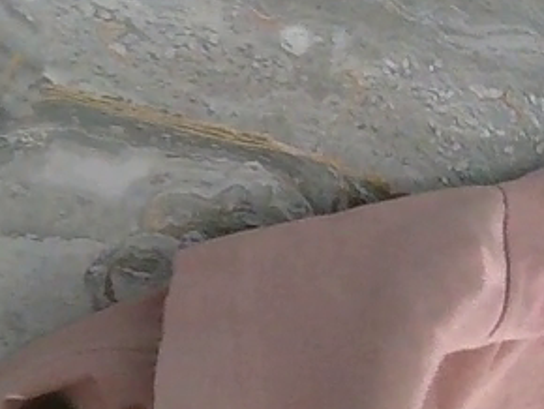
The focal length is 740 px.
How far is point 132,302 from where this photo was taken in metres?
0.238

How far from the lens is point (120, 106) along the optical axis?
0.234m

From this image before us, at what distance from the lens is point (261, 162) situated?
0.255m

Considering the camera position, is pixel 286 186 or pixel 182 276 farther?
pixel 286 186

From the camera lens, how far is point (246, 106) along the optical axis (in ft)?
0.822

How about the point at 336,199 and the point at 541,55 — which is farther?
the point at 541,55

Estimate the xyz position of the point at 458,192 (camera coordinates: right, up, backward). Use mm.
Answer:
(64, 4, -262)

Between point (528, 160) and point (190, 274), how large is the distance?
0.149 meters

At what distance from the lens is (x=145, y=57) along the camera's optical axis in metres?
0.235

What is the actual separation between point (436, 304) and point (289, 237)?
50 mm

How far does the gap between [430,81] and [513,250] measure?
0.070 meters

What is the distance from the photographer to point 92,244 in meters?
0.234

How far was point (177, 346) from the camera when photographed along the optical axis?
0.214 metres

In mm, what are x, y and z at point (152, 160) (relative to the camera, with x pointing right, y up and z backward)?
(-39, 14, -239)

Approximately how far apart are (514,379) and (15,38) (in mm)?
226

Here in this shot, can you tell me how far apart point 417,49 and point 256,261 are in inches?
4.05

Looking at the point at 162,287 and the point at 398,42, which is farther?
the point at 398,42

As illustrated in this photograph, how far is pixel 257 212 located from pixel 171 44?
0.064 meters

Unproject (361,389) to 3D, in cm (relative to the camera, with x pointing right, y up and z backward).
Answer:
(2.4, -5.1, -20.5)

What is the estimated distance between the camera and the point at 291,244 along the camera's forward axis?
23.9cm

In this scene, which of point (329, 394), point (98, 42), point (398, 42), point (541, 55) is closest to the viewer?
point (329, 394)

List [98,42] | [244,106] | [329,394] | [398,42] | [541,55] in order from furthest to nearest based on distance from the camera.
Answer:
[541,55] → [398,42] → [244,106] → [98,42] → [329,394]

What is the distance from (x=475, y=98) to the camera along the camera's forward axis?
0.942 ft
